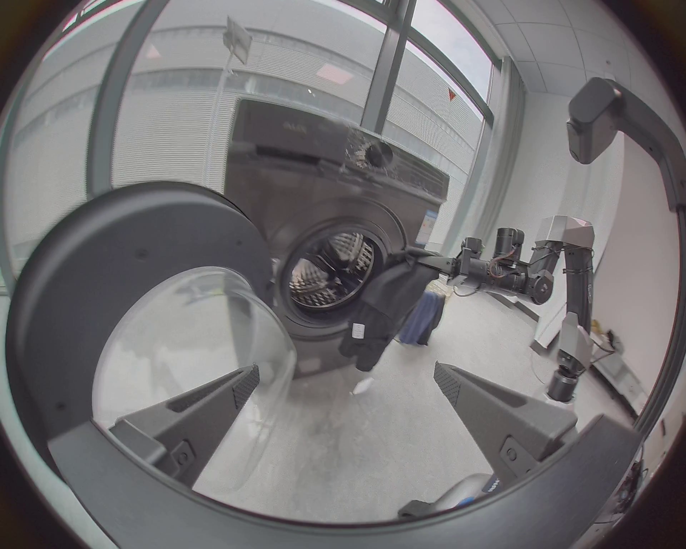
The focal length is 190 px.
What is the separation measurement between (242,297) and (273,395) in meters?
0.199

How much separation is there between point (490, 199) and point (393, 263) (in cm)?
200.3

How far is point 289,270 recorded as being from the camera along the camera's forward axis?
0.420 m

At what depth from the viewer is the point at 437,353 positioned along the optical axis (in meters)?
0.982

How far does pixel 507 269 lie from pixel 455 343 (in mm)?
1050

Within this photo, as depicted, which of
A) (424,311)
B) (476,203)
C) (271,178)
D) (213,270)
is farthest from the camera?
(476,203)

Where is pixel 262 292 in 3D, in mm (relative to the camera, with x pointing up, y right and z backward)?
(-35, -149, -325)

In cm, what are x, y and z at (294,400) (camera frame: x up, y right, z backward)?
(-47.0, -18.0, -59.7)

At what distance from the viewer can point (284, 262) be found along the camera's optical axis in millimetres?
406

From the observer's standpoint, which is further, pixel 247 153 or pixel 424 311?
pixel 424 311

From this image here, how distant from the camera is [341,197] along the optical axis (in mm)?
383

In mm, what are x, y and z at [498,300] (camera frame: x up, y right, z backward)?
(-346, 2055, -2000)

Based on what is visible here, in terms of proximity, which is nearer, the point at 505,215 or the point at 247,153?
the point at 247,153

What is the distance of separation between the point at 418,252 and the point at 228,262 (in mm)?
326

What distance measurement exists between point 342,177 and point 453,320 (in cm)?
146.3

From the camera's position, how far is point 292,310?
48.5 centimetres

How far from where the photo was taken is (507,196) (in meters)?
1.642

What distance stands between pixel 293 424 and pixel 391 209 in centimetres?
74.1

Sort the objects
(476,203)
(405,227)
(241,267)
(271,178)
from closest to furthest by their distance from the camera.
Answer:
(241,267), (271,178), (405,227), (476,203)

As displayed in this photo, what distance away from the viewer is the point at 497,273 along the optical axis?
28.0 centimetres

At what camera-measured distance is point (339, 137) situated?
1.008ft

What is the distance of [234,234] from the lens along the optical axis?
0.656ft

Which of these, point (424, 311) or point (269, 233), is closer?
point (269, 233)
